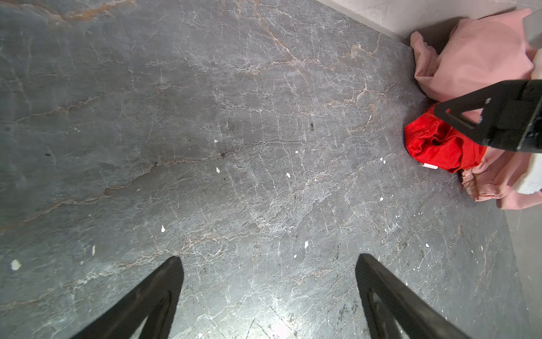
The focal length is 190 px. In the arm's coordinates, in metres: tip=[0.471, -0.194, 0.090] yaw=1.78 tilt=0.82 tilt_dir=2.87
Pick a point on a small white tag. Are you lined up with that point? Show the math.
Small white tag: pixel (430, 166)
Going straight down, the gripper lands at: (229, 246)
Gap right in the image ≈ 0.344 m
Gap up in the image ≈ 0.096 m
Image right, in the arm's axes = (cos(yaw), sin(yaw)) = (cos(1.78), sin(1.78)) = (-0.208, 0.978)
Image up, in the arm's axes = (-sin(yaw), cos(yaw)) = (-0.978, -0.208)
Move = gap right × image right + gap up × image up = 0.344 × (-0.208, 0.978) + 0.096 × (-0.978, -0.208) = (-0.165, 0.316) m
New position = tip + move = (0.471, -0.194) + (-0.165, 0.316) = (0.306, 0.122) m
Length of the move = √((-0.165)² + 0.316²) = 0.356 m
Lined up (within 0.02 m)? 0.356 ≥ 0.02, so no
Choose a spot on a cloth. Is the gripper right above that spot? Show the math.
Cloth: pixel (439, 147)
Going straight down, the gripper lands at: (229, 246)
Gap right in the image ≈ 0.324 m
Gap up in the image ≈ 0.116 m
Image right, in the arm's axes = (cos(yaw), sin(yaw)) = (cos(1.78), sin(1.78)) = (-0.208, 0.978)
Image up, in the arm's axes = (-sin(yaw), cos(yaw)) = (-0.978, -0.208)
Move = gap right × image right + gap up × image up = 0.324 × (-0.208, 0.978) + 0.116 × (-0.978, -0.208) = (-0.181, 0.293) m
New position = tip + move = (0.471, -0.194) + (-0.181, 0.293) = (0.290, 0.099) m
Length of the move = √((-0.181)² + 0.293²) = 0.344 m
Lined up (within 0.02 m)? 0.344 ≥ 0.02, so no
